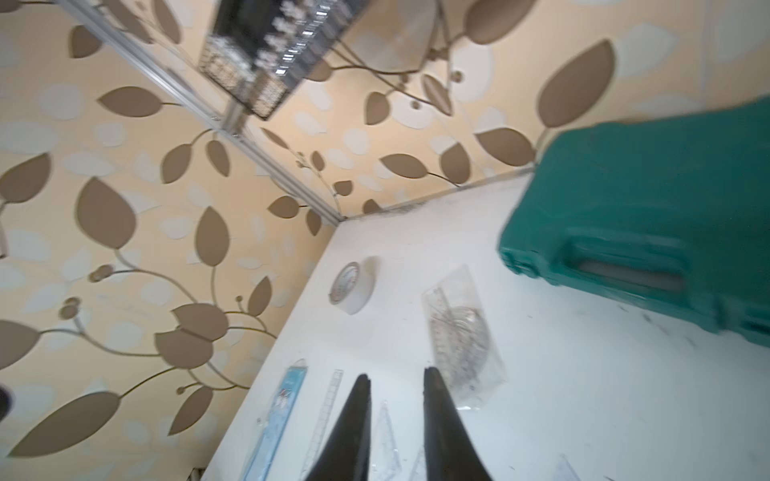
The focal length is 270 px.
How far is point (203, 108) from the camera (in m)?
0.748
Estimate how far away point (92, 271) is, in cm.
60.4
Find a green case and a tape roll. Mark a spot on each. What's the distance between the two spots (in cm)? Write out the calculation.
Green case: pixel (640, 219), depth ≈ 23.9 cm
Tape roll: pixel (354, 281), depth ≈ 55.4 cm
Difference in the image plane ≈ 31.4 cm
Depth difference = 55.4 − 23.9 = 31.5 cm
Distance = √(difference in the image plane² + depth difference²) = √(31.4² + 31.5²) = 44.5 cm
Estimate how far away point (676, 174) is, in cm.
23.8
